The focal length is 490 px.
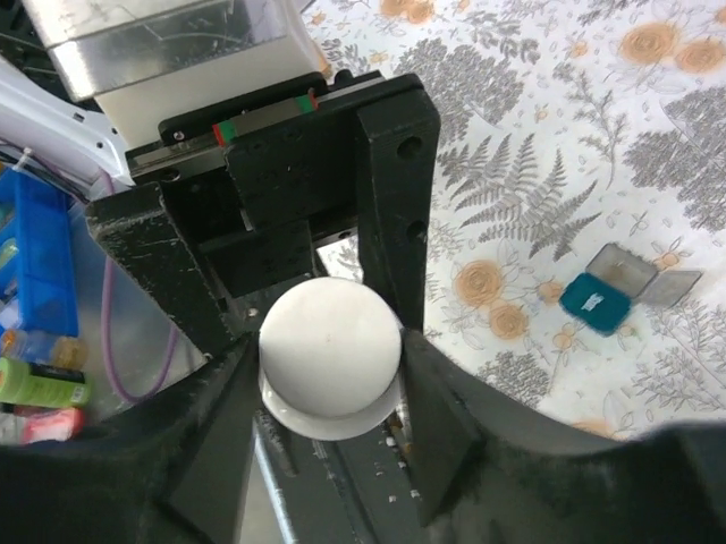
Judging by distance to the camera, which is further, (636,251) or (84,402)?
(84,402)

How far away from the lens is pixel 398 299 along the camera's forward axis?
171 millimetres

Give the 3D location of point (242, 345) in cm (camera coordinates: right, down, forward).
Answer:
(-3.1, 1.9, 12.3)

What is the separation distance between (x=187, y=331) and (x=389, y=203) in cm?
7.6

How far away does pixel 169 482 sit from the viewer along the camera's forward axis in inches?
2.54

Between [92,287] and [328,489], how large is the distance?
48.1 centimetres

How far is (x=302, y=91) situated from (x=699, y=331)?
316mm

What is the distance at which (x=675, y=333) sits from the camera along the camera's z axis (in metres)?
0.336

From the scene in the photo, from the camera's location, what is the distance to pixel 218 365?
0.105 m

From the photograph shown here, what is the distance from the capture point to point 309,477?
0.423 metres

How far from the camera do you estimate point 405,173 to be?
0.146 metres

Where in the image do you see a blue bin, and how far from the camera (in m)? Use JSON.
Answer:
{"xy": [6, 272], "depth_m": 0.737}

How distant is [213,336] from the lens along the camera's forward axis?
0.160 meters

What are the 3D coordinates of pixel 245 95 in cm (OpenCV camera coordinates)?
(-3.3, -5.0, 13.7)

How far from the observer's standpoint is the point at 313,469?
16.64 inches

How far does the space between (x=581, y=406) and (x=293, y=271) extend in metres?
0.248

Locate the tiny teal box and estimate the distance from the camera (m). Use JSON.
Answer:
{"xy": [596, 304], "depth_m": 0.342}

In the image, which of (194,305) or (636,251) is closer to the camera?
(194,305)

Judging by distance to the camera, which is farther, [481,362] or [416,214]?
[481,362]
